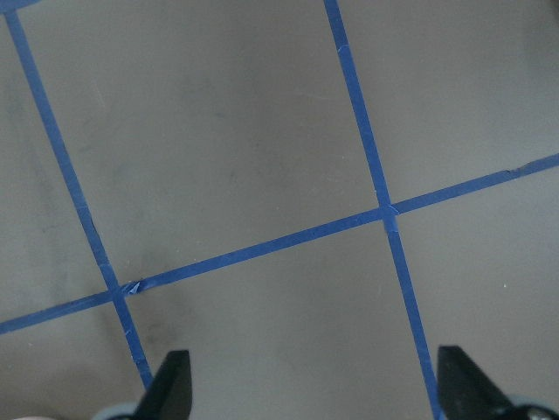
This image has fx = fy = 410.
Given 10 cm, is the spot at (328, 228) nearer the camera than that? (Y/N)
N
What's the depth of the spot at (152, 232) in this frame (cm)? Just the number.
33.2
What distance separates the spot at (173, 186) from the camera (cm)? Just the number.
32.7
